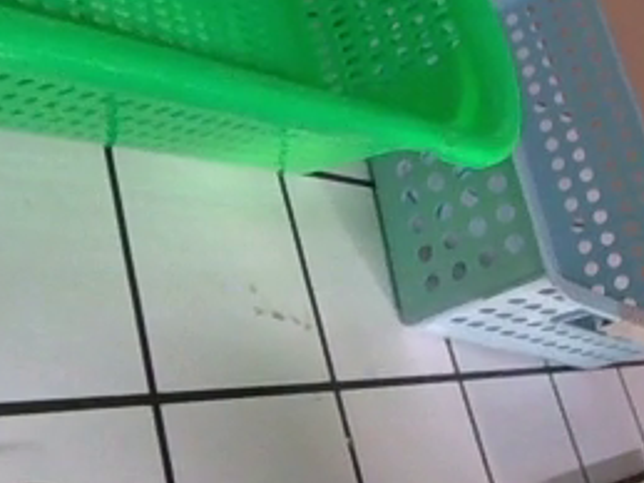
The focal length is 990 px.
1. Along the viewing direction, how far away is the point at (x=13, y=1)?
around 34.9 cm
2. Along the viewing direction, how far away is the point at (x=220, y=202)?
around 40.2 cm
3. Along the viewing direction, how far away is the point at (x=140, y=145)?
around 36.8 cm
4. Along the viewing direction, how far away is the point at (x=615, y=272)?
around 61.4 cm
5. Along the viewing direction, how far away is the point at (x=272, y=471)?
around 37.0 cm
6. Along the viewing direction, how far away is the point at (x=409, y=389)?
around 45.8 cm
